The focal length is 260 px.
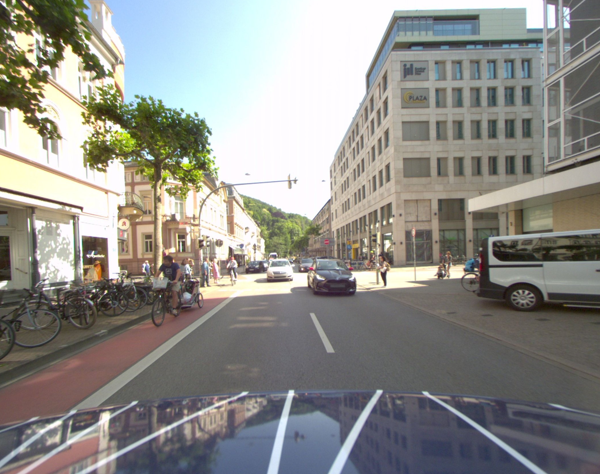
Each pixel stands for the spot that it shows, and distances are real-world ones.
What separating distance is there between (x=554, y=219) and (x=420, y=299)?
10145 millimetres

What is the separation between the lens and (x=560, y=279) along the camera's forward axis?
6094 millimetres

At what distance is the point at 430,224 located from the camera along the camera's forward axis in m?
31.8

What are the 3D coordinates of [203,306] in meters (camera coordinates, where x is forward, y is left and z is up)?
(9.45, 3.61, -2.60)

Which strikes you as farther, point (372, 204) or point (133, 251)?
point (372, 204)

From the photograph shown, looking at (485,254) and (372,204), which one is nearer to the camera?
(485,254)

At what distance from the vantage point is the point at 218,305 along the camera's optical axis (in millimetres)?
9436

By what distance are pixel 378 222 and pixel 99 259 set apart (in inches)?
1275

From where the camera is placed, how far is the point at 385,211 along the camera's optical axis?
3543cm

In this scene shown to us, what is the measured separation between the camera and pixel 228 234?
47115mm

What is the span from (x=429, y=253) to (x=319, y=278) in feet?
81.5

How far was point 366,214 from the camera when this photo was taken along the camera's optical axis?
42730mm

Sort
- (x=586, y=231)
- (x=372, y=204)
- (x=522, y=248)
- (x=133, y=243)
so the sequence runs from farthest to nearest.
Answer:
(x=372, y=204)
(x=133, y=243)
(x=586, y=231)
(x=522, y=248)

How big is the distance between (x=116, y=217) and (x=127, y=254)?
15513 mm

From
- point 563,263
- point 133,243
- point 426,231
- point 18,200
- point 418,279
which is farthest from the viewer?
point 426,231

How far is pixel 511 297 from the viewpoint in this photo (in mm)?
6606

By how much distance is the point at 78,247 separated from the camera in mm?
12436

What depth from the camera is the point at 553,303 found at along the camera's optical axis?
6156 millimetres

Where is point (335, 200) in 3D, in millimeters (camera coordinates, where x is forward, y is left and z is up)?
(66605, -8817, 9026)

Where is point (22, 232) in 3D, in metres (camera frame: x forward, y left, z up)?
(10.13, 11.11, 0.16)

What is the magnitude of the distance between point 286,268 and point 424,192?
22521 mm

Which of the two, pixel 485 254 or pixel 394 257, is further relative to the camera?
pixel 394 257

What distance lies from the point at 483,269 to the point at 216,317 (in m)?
7.43
